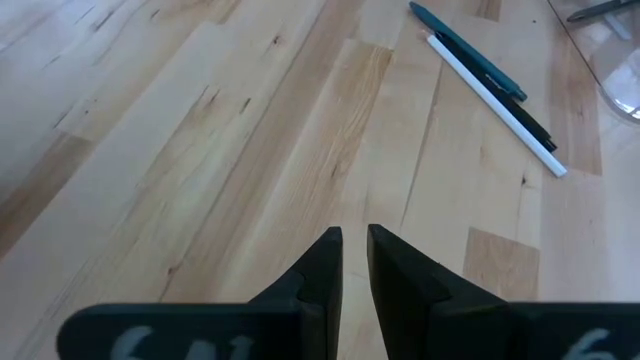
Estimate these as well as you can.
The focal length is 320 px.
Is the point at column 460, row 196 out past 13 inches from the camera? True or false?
false
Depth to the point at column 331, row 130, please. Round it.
10 inches
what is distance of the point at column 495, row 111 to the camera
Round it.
10 inches
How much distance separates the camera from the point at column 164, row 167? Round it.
9 inches
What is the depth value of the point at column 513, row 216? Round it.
9 inches
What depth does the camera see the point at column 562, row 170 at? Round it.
9 inches
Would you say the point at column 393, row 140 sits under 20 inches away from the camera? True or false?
true
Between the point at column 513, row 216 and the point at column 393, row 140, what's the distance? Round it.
4 inches
